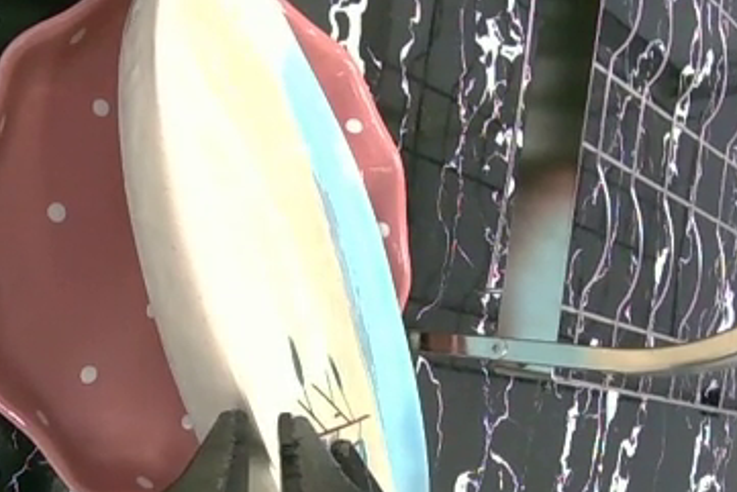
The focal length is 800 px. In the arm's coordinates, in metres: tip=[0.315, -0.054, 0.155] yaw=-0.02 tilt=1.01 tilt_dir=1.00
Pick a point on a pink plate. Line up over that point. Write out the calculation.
Pink plate: pixel (66, 354)
Spot straight below the gripper: (8, 363)
Gap right in the picture ≈ 0.023 m
Gap up in the picture ≈ 0.001 m
Picture right, in the arm's axes = (cos(yaw), sin(yaw)) = (cos(-0.02), sin(-0.02)) = (1.000, -0.020)
Picture up, in the arm's axes = (-sin(yaw), cos(yaw)) = (0.020, 1.000)
Move = gap right × picture right + gap up × picture up = 0.023 × (1.000, -0.020) + 0.001 × (0.020, 1.000) = (0.023, 0.001) m
Goal = tip + move = (0.315, -0.054) + (0.023, 0.001) = (0.338, -0.053) m
Length of the move = √(0.023² + 0.001²) = 0.023 m
Lined up already (within 0.02 m)? 0.023 ≥ 0.02, so no
